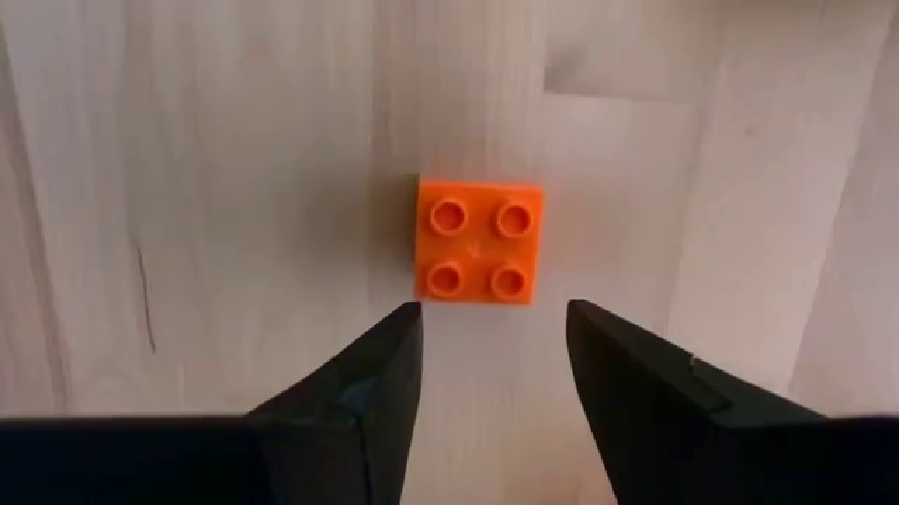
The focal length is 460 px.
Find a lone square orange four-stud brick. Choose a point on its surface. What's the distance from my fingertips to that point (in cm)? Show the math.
Where the fingertips would meet: at (492, 331), depth ≈ 10.9 cm
Lone square orange four-stud brick: at (478, 243), depth ≈ 11.4 cm
Ahead = object depth - fingertip depth = 11.4 - 10.9 = 0.5 cm
Right of the fingertips ≈ -0.3 cm
Down from the fingertips ≈ -2.1 cm
Straight-line distance = √(ahead² + right² + down²) = √(0.5² + (-0.3)² + (-2.1)²) = 2.2 cm
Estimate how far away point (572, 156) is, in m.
0.129
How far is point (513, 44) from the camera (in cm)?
12.1
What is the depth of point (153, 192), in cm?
12.8
